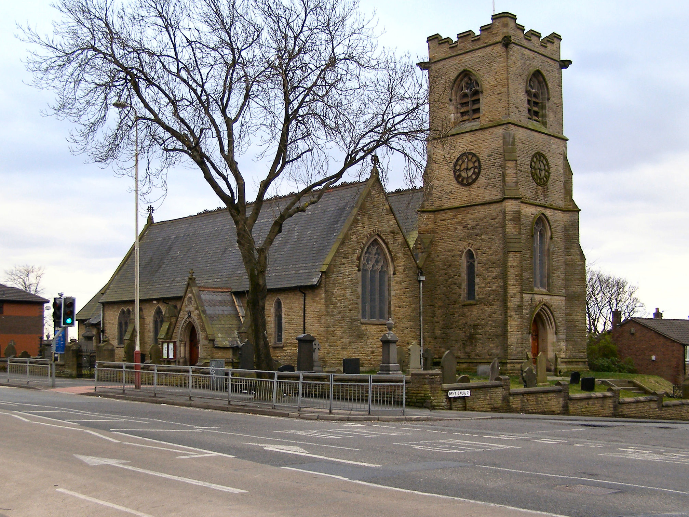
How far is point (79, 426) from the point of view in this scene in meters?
15.1

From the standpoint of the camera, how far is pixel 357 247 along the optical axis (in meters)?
31.4

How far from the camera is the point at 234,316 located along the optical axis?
33599 millimetres

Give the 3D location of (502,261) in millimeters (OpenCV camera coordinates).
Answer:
(7126, 115, 32938)

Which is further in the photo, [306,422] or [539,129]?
[539,129]

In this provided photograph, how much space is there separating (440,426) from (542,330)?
18093 millimetres

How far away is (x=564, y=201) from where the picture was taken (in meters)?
36.0

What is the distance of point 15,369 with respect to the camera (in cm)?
3285

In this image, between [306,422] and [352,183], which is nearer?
[306,422]

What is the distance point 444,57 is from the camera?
36.2 metres

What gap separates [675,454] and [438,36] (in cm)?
2724

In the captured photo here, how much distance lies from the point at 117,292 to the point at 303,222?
1470 cm

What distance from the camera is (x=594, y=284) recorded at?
75.3 m

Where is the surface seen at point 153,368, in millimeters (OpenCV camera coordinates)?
(-6198, 3574, 23772)

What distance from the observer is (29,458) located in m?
10.8

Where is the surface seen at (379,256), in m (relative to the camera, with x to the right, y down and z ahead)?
(1.59, -0.08, 32.78)

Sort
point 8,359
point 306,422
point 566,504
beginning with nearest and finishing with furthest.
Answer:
point 566,504 < point 306,422 < point 8,359

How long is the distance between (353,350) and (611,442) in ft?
52.9

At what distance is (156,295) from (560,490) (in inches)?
1293

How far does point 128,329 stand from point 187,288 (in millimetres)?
9109

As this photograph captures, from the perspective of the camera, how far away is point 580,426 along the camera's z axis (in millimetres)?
20321

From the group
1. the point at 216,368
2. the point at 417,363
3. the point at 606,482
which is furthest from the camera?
the point at 417,363
